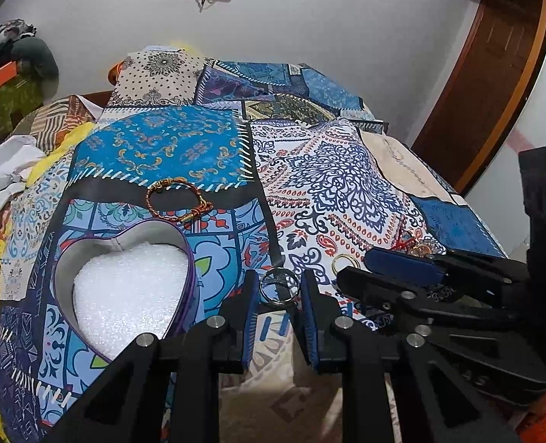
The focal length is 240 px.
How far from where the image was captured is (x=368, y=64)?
1.34m

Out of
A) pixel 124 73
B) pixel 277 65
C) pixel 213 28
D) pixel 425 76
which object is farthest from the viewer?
pixel 425 76

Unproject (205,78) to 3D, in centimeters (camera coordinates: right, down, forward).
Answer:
(-18.0, -37.5, 51.8)

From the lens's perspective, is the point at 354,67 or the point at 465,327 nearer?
the point at 465,327

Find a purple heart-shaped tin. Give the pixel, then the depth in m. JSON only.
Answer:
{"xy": [127, 290], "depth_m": 0.120}

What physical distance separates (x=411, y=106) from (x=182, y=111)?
2141 mm

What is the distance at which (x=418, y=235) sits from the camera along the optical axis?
7.73 inches

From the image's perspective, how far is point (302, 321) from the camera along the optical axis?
0.12m

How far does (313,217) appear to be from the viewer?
0.563ft

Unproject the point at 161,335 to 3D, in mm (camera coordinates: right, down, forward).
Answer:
(-58, 59, 102)

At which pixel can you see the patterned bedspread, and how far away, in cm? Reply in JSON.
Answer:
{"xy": [338, 171], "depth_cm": 21.6}

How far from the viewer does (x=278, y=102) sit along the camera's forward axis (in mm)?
454

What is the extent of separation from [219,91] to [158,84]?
0.17 m

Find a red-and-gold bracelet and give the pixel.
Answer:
[178,200]

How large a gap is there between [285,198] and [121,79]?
0.56 meters

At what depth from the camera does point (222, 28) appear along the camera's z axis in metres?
1.00

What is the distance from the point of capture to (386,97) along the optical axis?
5.200 feet

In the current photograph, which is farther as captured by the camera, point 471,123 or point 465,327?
point 471,123

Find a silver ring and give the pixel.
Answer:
[279, 286]

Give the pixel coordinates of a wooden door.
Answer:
(491,67)

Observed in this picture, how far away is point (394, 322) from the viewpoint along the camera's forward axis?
3.60 inches

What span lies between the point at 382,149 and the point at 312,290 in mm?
333
